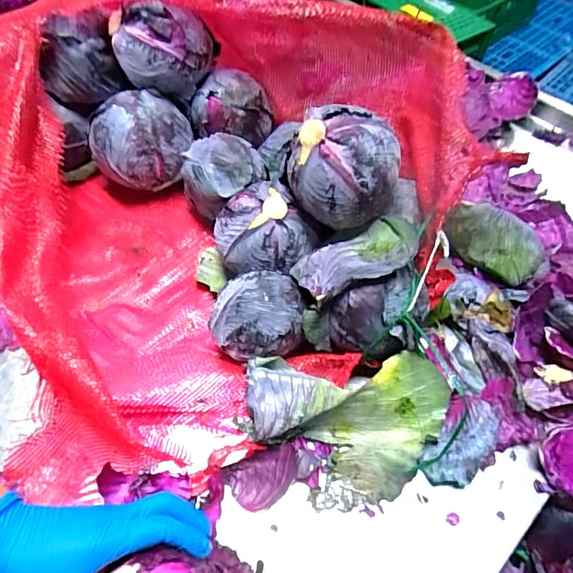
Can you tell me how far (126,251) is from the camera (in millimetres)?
663

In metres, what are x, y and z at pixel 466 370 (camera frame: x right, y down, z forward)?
(0.225, 0.105, 0.568)

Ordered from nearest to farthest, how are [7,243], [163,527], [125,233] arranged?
1. [163,527]
2. [7,243]
3. [125,233]

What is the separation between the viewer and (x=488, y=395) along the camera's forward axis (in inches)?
21.36

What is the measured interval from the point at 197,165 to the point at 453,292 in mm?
390

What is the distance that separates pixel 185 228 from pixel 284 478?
395mm

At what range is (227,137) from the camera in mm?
654

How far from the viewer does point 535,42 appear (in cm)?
213.0

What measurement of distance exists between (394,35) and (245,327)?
0.483 meters

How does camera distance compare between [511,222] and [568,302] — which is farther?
[511,222]

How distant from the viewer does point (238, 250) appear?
57.2cm

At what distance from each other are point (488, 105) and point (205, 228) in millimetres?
557

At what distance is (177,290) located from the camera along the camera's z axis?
64.0cm

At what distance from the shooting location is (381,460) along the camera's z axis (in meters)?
0.488

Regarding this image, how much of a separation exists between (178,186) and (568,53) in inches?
85.38

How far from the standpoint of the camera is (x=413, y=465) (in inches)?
18.30

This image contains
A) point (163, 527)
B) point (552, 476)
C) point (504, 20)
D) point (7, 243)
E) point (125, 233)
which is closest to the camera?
point (163, 527)

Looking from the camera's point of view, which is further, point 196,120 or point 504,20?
point 504,20

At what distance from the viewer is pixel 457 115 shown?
22.60 inches

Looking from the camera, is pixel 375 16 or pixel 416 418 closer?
pixel 416 418

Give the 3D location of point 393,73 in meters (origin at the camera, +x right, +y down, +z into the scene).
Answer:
(0.182, -0.363, 0.776)

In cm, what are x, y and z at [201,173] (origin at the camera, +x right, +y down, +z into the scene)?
(-11.6, -15.5, 62.1)

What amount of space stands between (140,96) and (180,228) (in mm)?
196
